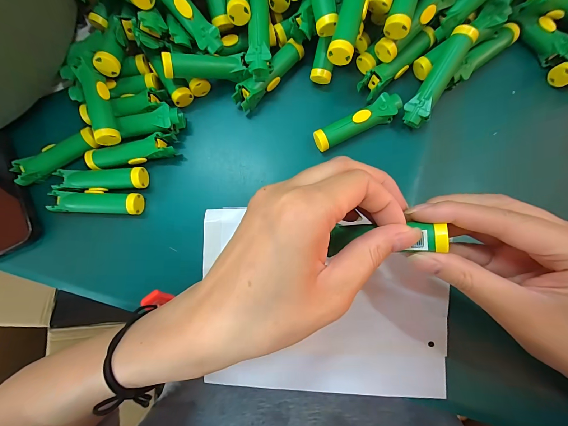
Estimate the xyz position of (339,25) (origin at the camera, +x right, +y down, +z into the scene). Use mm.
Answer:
(43, -145, 201)

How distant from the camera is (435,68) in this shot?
223 millimetres

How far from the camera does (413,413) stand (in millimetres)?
286

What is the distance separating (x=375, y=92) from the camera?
0.771 feet

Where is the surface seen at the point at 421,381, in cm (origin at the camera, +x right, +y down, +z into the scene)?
(12.0, 14.7, 22.7)

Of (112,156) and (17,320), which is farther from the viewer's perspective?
(17,320)

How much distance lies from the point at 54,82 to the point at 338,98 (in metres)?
0.276

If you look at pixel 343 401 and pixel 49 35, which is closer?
pixel 49 35

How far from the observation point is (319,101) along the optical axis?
0.265m

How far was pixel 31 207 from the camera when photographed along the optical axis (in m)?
0.250

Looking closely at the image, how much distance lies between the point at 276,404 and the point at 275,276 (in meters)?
0.247

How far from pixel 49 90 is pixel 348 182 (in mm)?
307

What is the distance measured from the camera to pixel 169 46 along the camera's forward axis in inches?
9.21

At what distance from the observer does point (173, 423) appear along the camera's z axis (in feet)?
0.915

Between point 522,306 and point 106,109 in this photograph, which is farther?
point 106,109

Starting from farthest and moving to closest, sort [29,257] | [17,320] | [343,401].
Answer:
[17,320] → [343,401] → [29,257]

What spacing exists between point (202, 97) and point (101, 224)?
15.7cm

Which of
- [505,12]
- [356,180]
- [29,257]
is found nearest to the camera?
[356,180]

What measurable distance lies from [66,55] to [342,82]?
264 millimetres

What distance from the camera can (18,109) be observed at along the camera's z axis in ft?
0.778

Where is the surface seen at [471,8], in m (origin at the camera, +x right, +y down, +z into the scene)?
(0.162, -0.176, 0.225)

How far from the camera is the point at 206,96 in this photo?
26.1 cm

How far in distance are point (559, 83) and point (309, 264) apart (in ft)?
1.011
